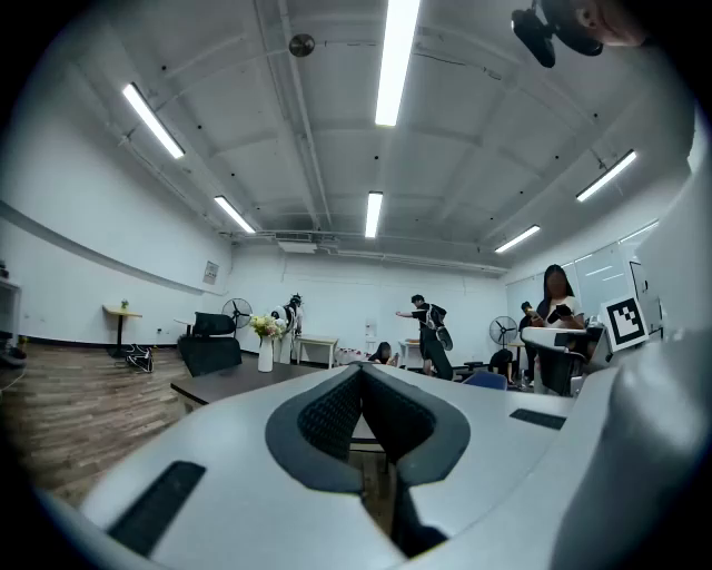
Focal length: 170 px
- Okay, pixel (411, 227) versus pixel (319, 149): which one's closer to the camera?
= pixel (319, 149)
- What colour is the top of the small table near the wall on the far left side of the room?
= Yellow
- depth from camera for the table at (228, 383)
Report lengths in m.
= 0.62
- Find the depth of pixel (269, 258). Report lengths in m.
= 4.15
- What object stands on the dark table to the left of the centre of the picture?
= It is a vase holding a bouquet of flowers.
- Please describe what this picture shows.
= The picture shows a wide-angle view, past a white and black gripper, of a large white-walled room with a wooden floor, tables, chairs, fans, long ceiling lights and several people.
